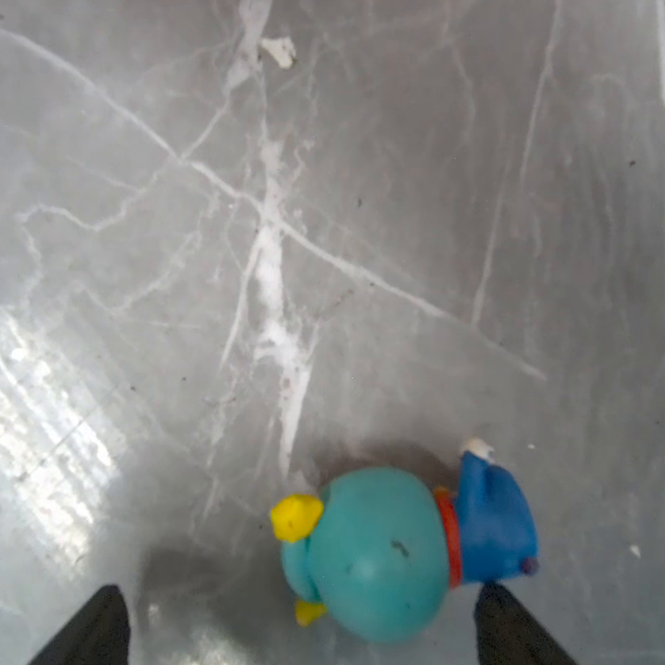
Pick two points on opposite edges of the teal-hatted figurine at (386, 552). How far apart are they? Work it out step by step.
Actual size ≈ 5.0 cm
Opposite edges: (288, 580), (530, 513)
Apparent size = √((530 - 288)² + (580 - 513)²) = 251 px
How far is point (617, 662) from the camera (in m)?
0.117
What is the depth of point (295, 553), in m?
0.100
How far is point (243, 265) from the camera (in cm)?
10.6
